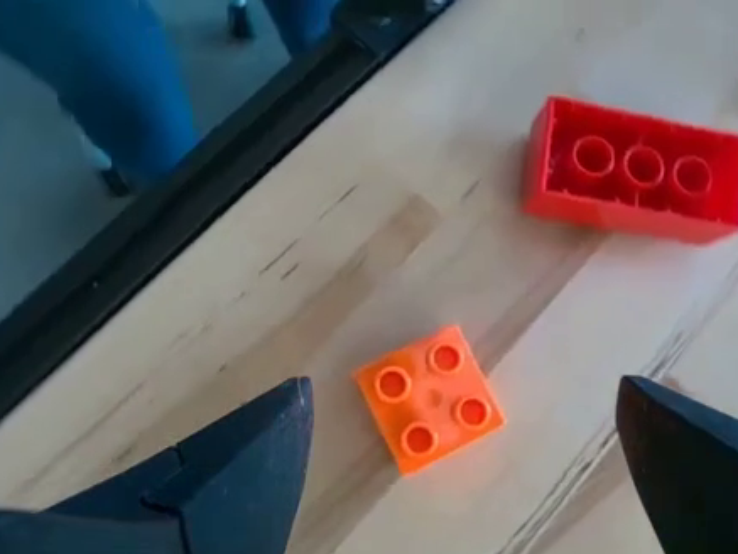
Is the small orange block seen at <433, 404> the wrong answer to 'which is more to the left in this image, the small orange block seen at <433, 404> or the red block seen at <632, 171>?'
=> no
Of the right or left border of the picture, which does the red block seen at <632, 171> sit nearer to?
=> right
